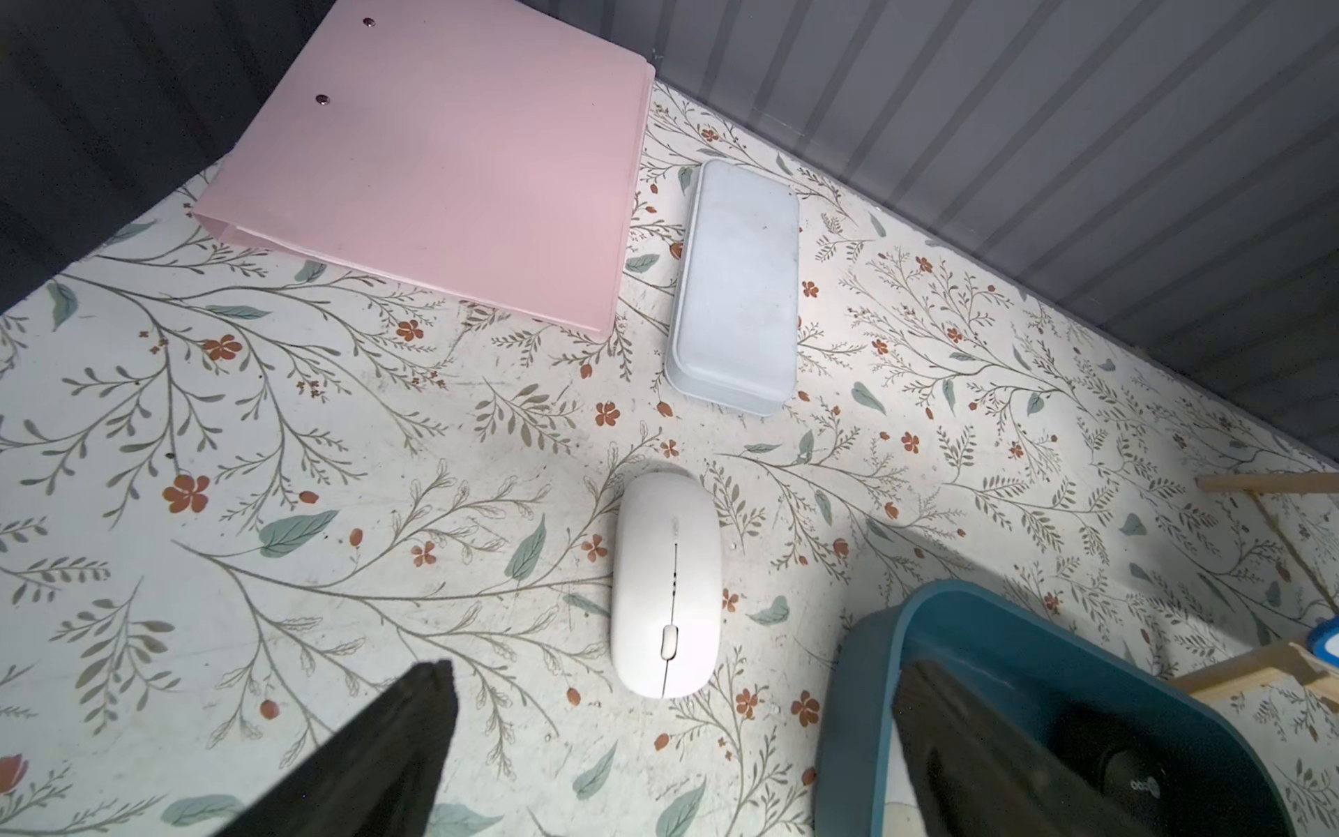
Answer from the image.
Can the hand, opened 0.04 m, get around the slim white mouse? Answer yes or no.
=> No.
